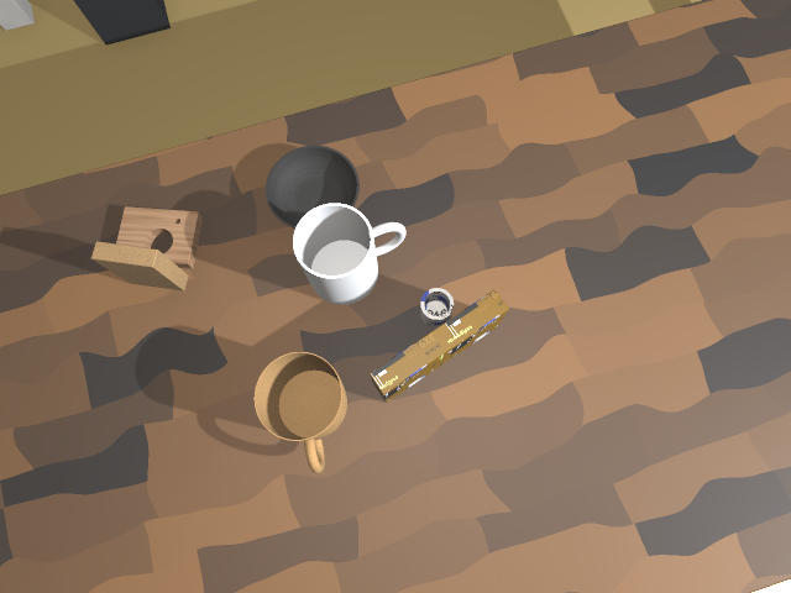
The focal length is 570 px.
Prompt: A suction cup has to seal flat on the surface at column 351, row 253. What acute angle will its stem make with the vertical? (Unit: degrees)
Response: 0 degrees

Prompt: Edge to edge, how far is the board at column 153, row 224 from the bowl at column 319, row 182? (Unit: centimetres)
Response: 8 centimeters

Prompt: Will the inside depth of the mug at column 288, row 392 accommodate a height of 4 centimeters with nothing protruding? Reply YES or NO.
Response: YES

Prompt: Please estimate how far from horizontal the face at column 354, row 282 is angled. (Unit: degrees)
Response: 90 degrees

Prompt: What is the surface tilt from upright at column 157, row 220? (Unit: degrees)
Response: 90 degrees

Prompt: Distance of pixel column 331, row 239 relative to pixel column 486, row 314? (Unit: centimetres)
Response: 21 centimeters

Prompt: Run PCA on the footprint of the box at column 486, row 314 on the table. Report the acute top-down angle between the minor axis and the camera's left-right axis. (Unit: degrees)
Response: 60 degrees

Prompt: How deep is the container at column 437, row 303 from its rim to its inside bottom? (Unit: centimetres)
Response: 3 centimeters

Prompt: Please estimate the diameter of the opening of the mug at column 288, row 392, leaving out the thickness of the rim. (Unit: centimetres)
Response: 8 centimeters

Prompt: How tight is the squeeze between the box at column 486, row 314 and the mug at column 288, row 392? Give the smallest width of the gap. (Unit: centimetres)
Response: 3 centimeters

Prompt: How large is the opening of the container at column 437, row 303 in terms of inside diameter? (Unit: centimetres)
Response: 3 centimeters

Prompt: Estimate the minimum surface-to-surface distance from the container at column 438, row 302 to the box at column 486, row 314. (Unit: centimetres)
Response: 1 centimeter

